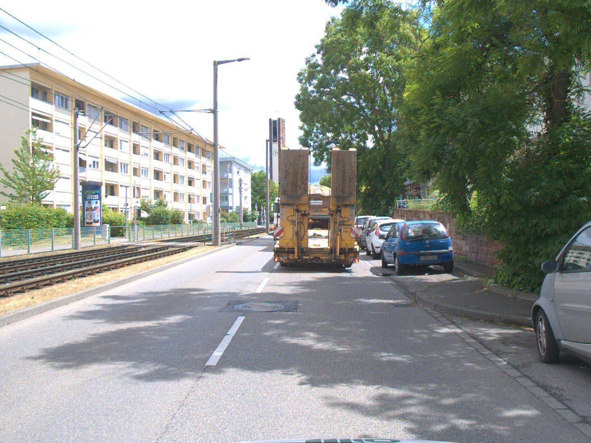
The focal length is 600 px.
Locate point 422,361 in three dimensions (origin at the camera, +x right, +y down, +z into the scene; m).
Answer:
(1.40, 1.47, 6.56)

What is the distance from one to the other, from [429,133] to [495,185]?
4.69 ft

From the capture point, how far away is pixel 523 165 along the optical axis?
1192cm

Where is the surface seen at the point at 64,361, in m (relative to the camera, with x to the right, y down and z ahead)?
(-2.47, 1.43, 6.52)

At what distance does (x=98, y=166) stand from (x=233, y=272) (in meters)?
55.1

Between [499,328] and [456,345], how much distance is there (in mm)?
1289

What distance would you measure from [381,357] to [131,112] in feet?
239

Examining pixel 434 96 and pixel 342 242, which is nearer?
pixel 434 96

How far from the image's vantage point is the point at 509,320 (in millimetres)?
8561

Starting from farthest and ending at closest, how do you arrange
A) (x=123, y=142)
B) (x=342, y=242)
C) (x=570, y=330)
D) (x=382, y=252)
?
(x=123, y=142)
(x=382, y=252)
(x=342, y=242)
(x=570, y=330)

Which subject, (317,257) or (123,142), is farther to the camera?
(123,142)

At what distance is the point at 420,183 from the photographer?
10.5 m

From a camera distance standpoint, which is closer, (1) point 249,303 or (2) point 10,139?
(1) point 249,303

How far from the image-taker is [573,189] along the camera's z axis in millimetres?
8352

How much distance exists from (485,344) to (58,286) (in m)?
11.3

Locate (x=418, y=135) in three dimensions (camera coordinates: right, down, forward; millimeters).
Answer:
(2178, -1448, 10453)

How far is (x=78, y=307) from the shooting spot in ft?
33.8

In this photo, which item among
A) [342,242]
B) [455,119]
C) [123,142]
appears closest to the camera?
[455,119]

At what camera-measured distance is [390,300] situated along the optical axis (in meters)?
11.3

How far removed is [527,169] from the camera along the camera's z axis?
32.6 ft

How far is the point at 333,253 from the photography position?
57.0 ft

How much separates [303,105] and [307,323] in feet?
101

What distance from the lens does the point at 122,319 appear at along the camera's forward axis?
30.0ft
